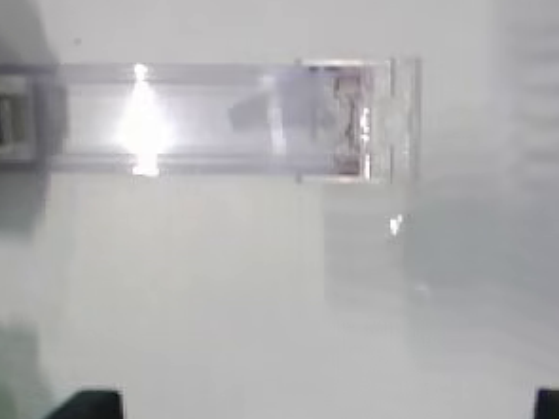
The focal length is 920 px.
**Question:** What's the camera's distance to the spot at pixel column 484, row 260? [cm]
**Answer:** It's 28.6 cm away.

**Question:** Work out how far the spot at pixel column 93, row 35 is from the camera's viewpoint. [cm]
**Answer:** 29.1 cm from the camera.

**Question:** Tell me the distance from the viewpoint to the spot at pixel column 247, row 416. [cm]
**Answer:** Its depth is about 30.0 cm.

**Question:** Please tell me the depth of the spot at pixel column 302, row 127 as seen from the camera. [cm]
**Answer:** That's 28.7 cm.

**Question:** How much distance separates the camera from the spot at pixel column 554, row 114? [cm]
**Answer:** Approximately 27.8 cm.

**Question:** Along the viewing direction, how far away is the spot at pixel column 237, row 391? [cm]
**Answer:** Approximately 29.9 cm.

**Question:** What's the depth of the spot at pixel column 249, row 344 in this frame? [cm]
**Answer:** Roughly 29.7 cm.

